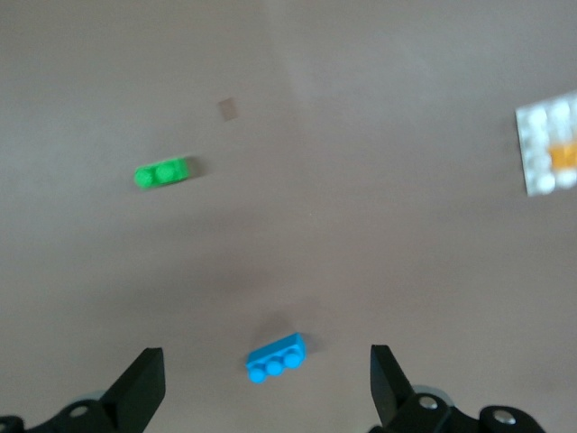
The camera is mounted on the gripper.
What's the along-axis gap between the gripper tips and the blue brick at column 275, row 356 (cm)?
Close to 38.7 centimeters.
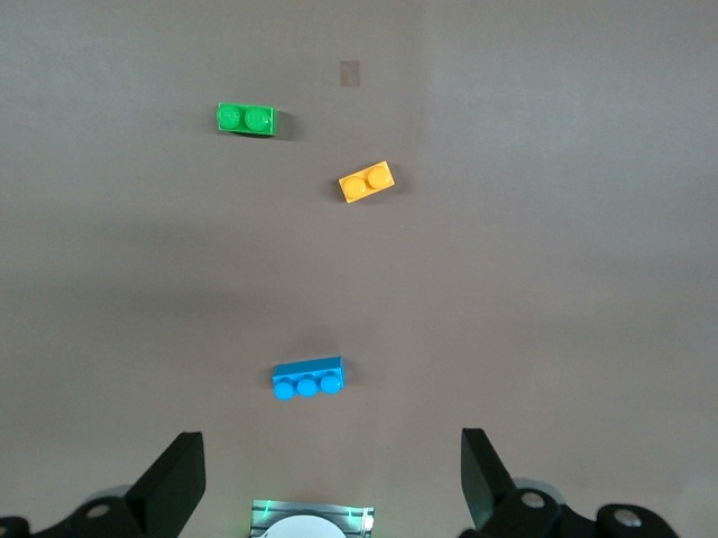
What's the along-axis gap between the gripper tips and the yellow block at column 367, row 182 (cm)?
Close to 37.7 centimeters.
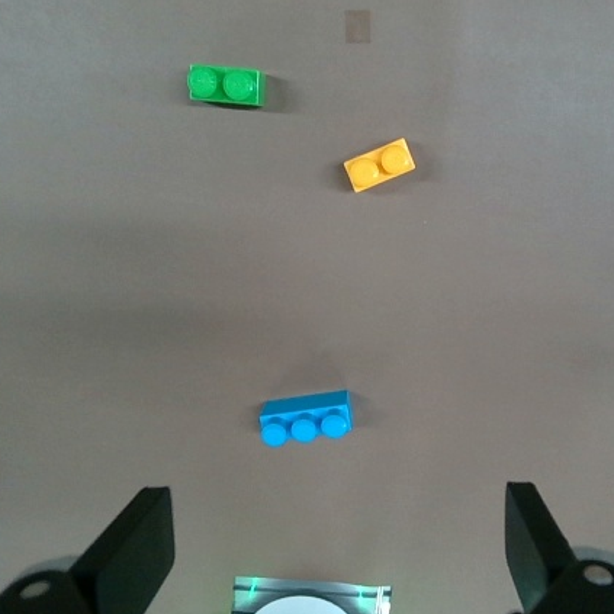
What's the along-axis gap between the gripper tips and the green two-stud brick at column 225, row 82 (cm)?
Close to 35.5 centimeters.
